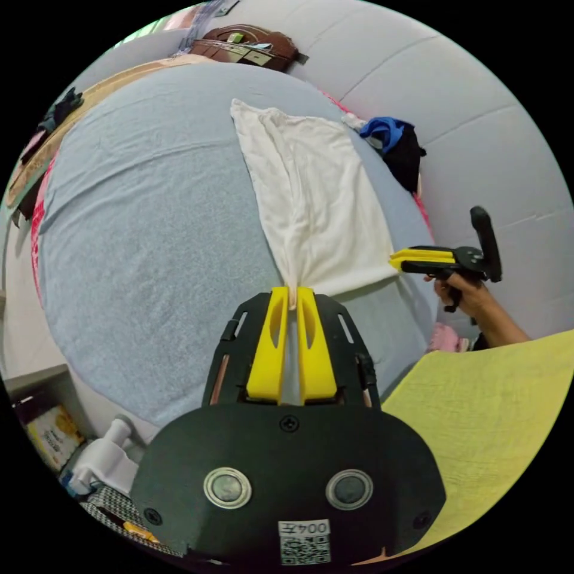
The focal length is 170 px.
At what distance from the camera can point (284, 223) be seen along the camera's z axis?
0.710 feet

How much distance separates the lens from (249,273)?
197 mm

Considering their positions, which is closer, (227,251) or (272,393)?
(272,393)

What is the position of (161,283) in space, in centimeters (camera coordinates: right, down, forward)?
(-13.8, -0.9, 14.8)

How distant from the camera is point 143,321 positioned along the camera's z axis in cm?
13.2

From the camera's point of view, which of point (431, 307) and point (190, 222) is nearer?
point (190, 222)

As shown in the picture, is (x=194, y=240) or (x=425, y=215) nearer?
(x=194, y=240)

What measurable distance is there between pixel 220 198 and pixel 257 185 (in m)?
0.056

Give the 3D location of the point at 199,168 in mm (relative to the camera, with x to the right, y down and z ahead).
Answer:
(-134, -179, 183)

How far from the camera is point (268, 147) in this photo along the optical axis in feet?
0.763

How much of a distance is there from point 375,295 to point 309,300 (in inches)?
9.94

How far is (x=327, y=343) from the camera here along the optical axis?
0.080 meters

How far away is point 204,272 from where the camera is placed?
0.172 m

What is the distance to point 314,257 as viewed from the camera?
0.229 meters

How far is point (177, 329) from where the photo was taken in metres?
0.149

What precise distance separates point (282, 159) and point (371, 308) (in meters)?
0.316

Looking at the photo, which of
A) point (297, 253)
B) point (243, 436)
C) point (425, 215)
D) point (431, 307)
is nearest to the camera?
point (243, 436)

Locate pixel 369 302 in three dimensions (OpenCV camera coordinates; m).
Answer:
(0.147, 0.019, 0.293)

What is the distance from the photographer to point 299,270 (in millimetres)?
213

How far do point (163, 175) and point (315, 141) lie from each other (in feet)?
1.167

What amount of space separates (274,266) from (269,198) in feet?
0.322

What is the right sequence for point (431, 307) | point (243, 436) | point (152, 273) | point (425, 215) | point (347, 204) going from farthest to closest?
point (425, 215) → point (431, 307) → point (347, 204) → point (152, 273) → point (243, 436)

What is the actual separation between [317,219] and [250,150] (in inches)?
6.45
